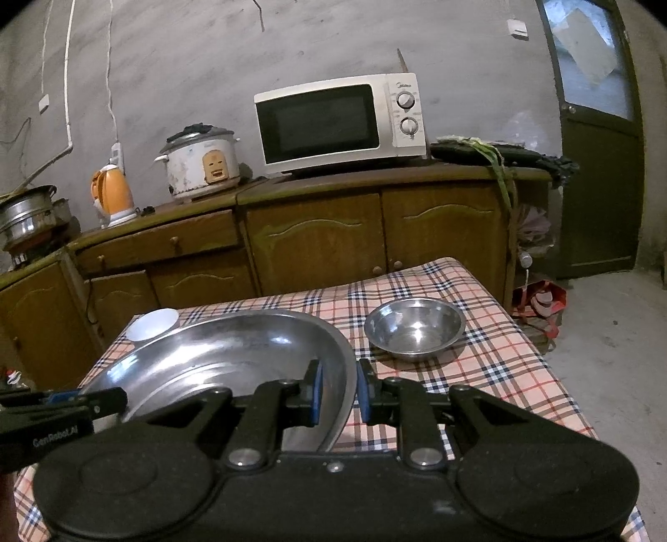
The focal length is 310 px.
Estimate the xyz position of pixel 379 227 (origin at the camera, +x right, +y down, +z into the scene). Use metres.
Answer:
(0.120, -0.171, 0.810)

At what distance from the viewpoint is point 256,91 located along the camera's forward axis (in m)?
1.060

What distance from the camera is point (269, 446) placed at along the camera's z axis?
5.9cm

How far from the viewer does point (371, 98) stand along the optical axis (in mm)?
720

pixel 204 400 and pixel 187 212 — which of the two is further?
pixel 187 212

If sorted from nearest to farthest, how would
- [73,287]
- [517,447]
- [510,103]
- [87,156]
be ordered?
[517,447] < [73,287] < [510,103] < [87,156]

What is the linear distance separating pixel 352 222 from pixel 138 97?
49.43 inches

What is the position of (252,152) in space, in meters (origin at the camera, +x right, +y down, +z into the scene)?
(-0.343, -0.584, 1.178)

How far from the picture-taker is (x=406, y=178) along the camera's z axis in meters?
0.742

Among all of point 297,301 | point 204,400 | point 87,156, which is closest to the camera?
point 204,400

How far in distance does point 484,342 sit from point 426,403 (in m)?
0.461

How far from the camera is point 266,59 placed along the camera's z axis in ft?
3.272

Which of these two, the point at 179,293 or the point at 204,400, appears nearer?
the point at 204,400

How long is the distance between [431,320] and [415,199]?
37.7 cm

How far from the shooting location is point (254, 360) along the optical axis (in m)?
0.214

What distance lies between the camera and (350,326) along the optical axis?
59.4cm

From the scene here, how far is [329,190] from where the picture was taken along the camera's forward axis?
0.773 metres

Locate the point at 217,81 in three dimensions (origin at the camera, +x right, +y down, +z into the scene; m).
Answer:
(-0.500, -0.903, 1.034)

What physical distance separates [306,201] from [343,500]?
79.8 centimetres

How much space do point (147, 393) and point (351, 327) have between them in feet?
1.414

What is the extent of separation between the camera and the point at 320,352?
0.612ft

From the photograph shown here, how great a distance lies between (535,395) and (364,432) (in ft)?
0.795

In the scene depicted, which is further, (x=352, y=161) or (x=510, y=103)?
(x=510, y=103)
